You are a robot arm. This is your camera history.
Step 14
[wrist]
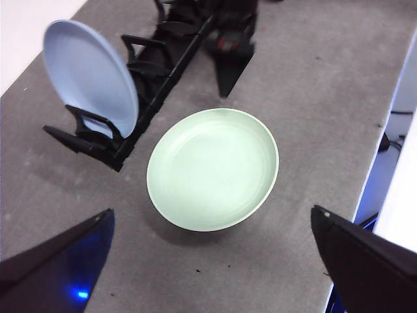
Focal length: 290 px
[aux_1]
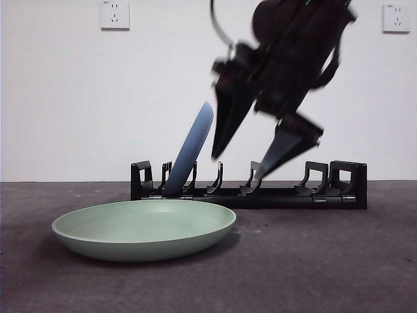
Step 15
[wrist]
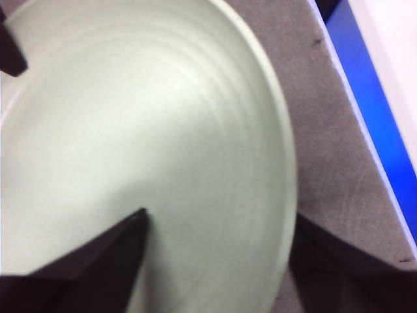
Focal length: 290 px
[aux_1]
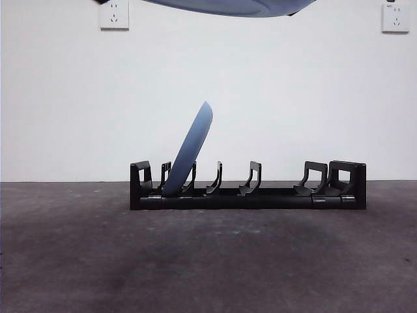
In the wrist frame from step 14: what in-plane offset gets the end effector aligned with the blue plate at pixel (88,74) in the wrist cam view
The sideways and vertical offset from the gripper's axis to the blue plate at pixel (88,74) is 20.6 centimetres to the left and 2.7 centimetres up.
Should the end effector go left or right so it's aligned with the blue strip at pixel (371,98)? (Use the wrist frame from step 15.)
For alignment with the blue strip at pixel (371,98), the direction of travel is right.
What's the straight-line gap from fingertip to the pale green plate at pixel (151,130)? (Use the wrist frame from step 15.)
The pale green plate at pixel (151,130) lies roughly 4.9 centimetres from the fingertips.
